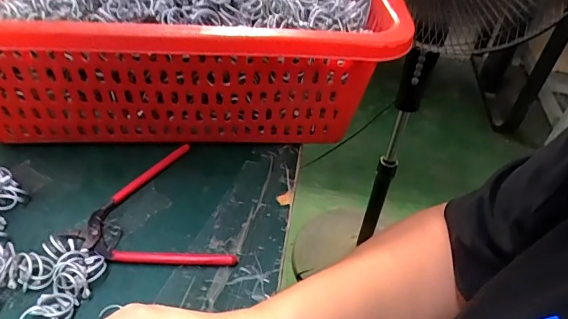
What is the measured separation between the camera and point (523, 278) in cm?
21.2

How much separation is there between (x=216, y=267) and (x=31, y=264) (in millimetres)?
141

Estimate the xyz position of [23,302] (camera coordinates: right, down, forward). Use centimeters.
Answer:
(-19.6, 10.8, 32.6)

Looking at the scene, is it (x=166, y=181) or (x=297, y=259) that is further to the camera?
(x=297, y=259)

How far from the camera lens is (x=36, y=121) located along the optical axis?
418 millimetres

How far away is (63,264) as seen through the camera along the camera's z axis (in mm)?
329

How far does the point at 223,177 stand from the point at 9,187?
193 millimetres

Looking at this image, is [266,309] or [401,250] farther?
[401,250]

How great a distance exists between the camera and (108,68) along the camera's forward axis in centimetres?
37.6

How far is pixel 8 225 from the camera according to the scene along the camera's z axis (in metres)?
0.375

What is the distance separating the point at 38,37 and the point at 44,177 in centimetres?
14.8

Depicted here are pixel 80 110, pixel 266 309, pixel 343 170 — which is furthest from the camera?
pixel 343 170

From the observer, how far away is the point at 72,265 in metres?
0.330

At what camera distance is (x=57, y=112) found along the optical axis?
16.19 inches

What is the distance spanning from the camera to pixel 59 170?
1.429 feet

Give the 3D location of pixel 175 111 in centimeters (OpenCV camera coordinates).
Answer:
(-10.4, -4.6, 41.7)

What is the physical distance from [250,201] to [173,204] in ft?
0.236

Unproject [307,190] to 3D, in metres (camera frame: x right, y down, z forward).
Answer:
(0.073, 0.098, 1.373)

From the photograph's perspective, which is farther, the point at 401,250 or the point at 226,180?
the point at 226,180

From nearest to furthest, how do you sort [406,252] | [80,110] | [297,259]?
[406,252] < [80,110] < [297,259]

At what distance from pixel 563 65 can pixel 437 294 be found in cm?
191.5

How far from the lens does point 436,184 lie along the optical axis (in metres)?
1.535

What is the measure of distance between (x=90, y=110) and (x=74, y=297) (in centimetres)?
17.7
